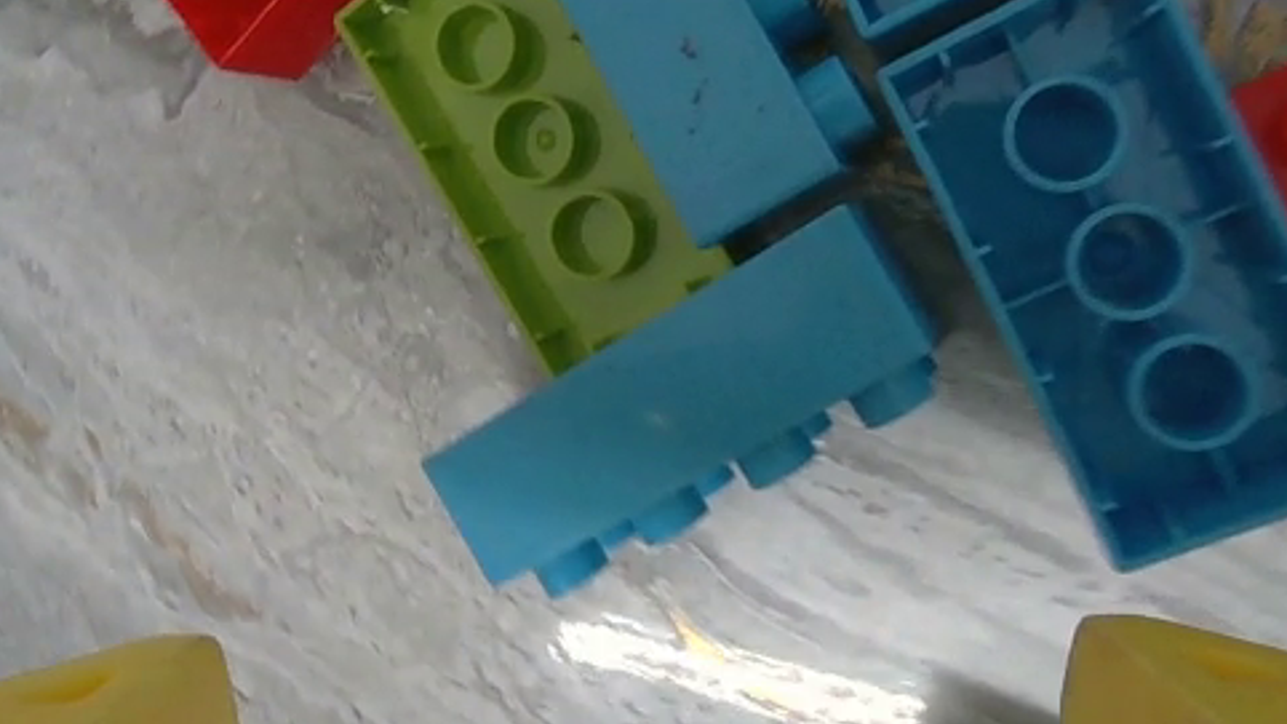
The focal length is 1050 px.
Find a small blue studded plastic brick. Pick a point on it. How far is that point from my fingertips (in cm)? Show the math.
Where the fingertips would meet: at (648, 676), depth ≈ 9.3 cm
Small blue studded plastic brick: at (1117, 215), depth ≈ 11.7 cm
Forward = object depth - fingertip depth = 11.7 - 9.3 = 2.4 cm
Right of the fingertips ≈ 5.3 cm
Down from the fingertips ≈ -4.3 cm
Straight-line distance = sqrt(forward^2 + right^2 + down^2) = sqrt(2.4^2 + 5.3^2 + (-4.3)^2) = 7.2 cm
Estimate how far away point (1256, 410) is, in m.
0.11
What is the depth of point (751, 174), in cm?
11.8
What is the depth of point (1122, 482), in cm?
12.1
